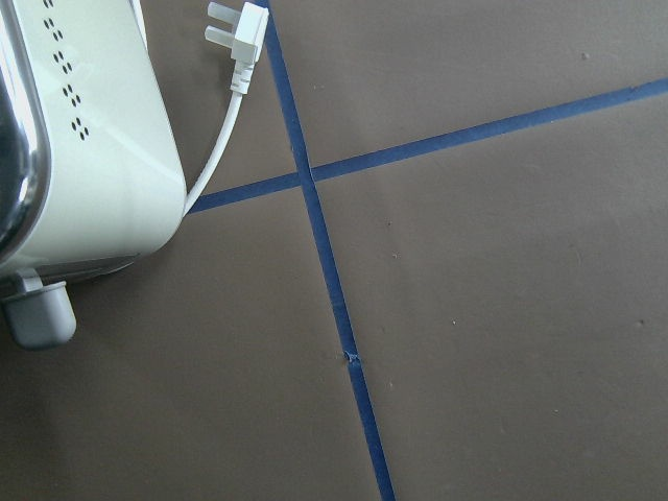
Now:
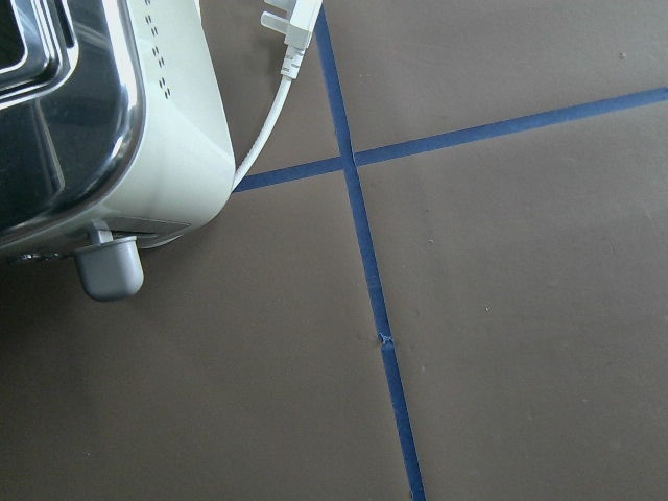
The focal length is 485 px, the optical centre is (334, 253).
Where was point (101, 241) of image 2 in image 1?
[27, 290]
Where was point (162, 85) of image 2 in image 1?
[76, 126]
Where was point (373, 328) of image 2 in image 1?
[339, 346]
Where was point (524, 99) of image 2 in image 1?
[484, 106]
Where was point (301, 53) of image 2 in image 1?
[249, 68]
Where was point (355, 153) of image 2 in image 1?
[312, 169]
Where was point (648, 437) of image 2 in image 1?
[622, 445]
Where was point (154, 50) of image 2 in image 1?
[66, 89]
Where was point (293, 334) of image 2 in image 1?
[257, 356]
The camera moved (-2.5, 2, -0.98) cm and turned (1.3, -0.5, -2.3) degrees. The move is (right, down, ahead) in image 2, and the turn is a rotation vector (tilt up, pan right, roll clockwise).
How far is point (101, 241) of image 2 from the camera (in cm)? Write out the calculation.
Same point in image 1: (27, 290)
Lens distortion: small
With the camera's turn undone = (27, 290) rotated by (-1.3, 0.5, 2.3) degrees = (31, 289)
Shift in x = 31 - 101 = -70 px
Pixels from centre = 31 - 334 = -303 px
Depth = (focal length × move right - pixels from centre × move ahead) / shift = (485 × (-2.5) - (-303) × (-0.98)) / (-70) = (-1212.5 - 296.94) / (-70) = -1509.44 / (-70) = 21.6 cm
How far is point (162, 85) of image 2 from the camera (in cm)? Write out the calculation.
Same point in image 1: (76, 126)
Lens distortion: small
With the camera's turn undone = (76, 126) rotated by (-1.3, 0.5, 2.3) degrees = (88, 128)
Shift in x = 88 - 162 = -74 px
Pixels from centre = 88 - 334 = -246 px
Depth = (focal length × move right - pixels from centre × move ahead) / shift = (485 × (-2.5) - (-246) × (-0.98)) / (-74) = (-1212.5 - 241.08) / (-74) = -1453.58 / (-74) = 19.6 cm
